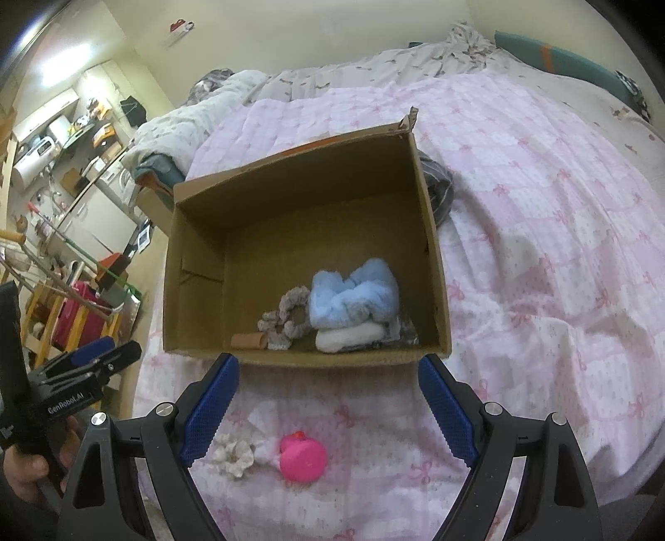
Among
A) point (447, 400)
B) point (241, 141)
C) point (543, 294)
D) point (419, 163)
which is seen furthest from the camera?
point (241, 141)

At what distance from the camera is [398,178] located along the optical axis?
247 millimetres

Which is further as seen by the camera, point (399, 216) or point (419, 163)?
point (399, 216)

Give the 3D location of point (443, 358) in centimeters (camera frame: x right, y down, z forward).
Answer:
(7.3, 4.5, 15.1)

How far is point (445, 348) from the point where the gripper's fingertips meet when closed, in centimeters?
7.9

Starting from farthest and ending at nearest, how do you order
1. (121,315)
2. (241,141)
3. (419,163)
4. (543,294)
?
(121,315) → (241,141) → (543,294) → (419,163)

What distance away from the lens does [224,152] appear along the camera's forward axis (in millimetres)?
578

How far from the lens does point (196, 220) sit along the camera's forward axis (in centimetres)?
29.8

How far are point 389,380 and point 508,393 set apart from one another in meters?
0.110

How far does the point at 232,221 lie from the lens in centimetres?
32.5

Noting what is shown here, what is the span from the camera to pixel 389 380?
216mm

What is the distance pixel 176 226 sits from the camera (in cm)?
26.6

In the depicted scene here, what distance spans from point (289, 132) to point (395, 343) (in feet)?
2.200

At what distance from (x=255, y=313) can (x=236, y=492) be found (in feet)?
0.713

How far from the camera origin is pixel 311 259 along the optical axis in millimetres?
300

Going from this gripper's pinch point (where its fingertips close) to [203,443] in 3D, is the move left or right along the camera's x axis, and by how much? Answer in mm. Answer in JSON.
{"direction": "left", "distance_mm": 45}

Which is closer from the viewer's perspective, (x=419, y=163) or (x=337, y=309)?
(x=419, y=163)

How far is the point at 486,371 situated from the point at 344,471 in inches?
6.05

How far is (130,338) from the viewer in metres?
1.239

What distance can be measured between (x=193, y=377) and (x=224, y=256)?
0.177 meters

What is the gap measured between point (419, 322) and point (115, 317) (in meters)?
1.696

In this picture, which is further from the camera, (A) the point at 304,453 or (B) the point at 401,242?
(B) the point at 401,242

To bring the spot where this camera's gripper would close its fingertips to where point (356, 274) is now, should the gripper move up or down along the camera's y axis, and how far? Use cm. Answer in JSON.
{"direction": "up", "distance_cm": 5.1}

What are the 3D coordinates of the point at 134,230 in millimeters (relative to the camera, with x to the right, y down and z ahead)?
(-2164, -638, 2150)

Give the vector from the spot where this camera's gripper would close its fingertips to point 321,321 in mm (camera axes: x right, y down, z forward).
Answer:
(-9, -8, 87)

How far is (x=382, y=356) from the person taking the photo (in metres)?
0.187

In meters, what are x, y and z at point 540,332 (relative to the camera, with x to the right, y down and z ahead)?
(0.188, 0.039, 0.170)
